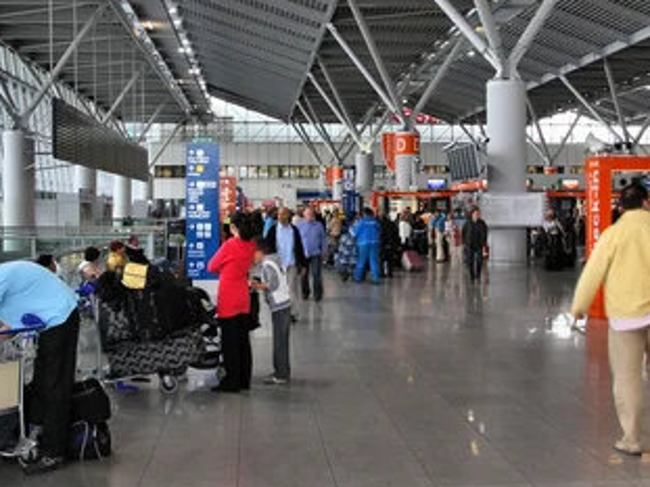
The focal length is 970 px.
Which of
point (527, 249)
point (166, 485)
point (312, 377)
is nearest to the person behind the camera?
point (166, 485)

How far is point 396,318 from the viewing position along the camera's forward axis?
1394cm

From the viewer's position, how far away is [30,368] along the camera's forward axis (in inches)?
269

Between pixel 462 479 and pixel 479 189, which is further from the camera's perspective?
pixel 479 189

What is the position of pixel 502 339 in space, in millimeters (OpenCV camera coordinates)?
(2123, 1143, 11632)

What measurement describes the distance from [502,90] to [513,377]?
1482 cm

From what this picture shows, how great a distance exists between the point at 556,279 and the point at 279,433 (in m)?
16.0

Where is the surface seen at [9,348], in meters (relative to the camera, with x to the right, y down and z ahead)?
(-1.95, 0.64, 6.03)

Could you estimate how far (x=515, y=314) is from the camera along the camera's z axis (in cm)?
1437

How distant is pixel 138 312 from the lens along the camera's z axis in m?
8.21

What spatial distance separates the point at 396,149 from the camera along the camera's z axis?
38063 millimetres

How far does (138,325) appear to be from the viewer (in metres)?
8.16

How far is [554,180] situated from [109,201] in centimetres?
3004

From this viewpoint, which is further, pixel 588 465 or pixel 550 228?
pixel 550 228

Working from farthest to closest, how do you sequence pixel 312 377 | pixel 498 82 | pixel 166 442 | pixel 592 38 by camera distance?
pixel 592 38
pixel 498 82
pixel 312 377
pixel 166 442

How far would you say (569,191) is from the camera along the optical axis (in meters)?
32.8

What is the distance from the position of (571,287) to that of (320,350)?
9.96m

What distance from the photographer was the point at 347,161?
75.6 metres

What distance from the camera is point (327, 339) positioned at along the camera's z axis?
464 inches

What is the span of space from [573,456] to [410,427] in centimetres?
130

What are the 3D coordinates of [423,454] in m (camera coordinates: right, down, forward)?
(0.62, 1.33, 6.19)

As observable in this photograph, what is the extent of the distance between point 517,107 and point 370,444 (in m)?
17.5

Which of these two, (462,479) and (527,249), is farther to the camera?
(527,249)
